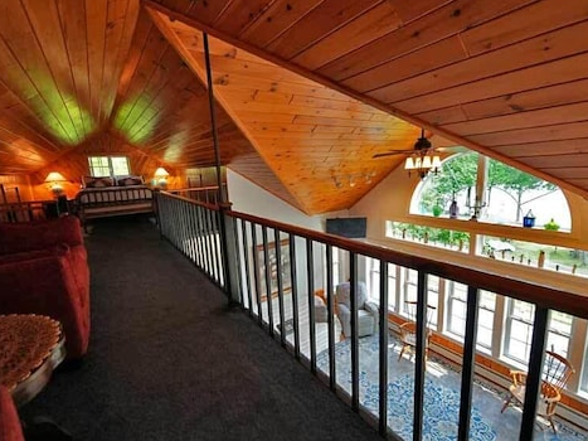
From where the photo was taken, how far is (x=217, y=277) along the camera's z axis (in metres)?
2.83

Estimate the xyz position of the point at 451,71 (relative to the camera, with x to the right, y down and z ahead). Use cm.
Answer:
(87, -82, 158)

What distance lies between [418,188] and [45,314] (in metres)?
5.92

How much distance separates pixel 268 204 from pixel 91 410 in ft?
18.3

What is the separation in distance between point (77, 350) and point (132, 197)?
20.4 ft

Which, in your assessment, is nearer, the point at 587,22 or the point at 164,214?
the point at 587,22

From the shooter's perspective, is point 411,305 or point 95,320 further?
point 411,305

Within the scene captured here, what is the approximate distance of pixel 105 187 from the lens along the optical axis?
6895 millimetres

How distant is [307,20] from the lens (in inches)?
60.9

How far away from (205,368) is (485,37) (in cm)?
215

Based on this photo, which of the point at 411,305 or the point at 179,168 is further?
the point at 179,168

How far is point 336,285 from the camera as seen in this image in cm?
743

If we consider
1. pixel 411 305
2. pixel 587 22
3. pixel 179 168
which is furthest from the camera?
pixel 179 168

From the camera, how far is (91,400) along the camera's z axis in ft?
4.86

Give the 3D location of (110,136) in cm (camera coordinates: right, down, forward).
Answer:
(-430, -198, 726)

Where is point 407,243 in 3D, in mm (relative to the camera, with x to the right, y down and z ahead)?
(2453, 493, 6258)

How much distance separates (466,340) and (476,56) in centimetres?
135

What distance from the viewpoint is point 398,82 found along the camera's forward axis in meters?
1.84

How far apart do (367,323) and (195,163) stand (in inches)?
188

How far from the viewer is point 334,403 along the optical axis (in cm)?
139

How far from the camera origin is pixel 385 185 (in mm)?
6560

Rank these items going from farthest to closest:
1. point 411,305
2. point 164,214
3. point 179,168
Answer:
point 179,168 → point 411,305 → point 164,214

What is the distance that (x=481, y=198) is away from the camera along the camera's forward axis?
16.2 feet
